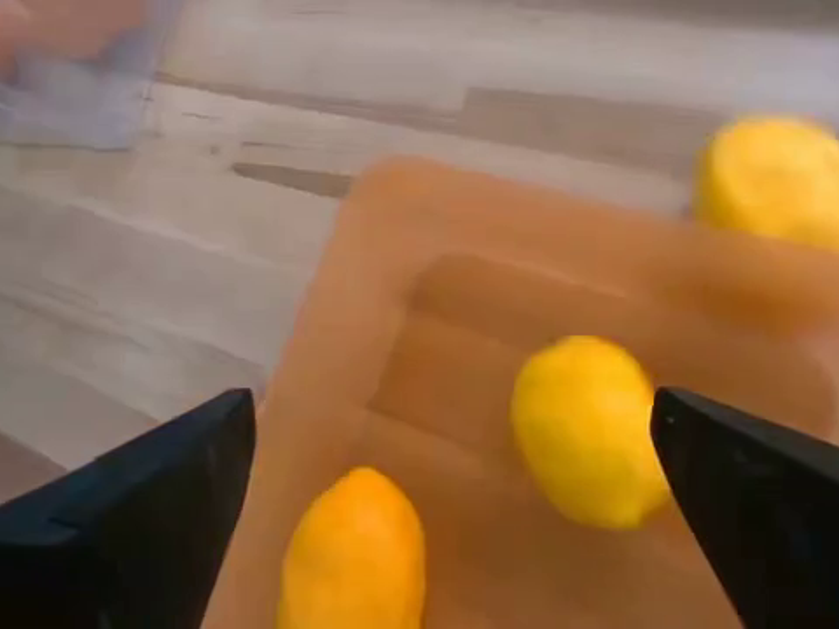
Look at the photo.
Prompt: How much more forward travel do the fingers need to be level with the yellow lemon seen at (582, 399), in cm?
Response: ~6.8 cm

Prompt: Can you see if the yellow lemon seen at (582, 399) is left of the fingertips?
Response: nope

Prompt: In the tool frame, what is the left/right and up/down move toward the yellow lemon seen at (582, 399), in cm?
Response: 4.5 cm right, 3.5 cm down

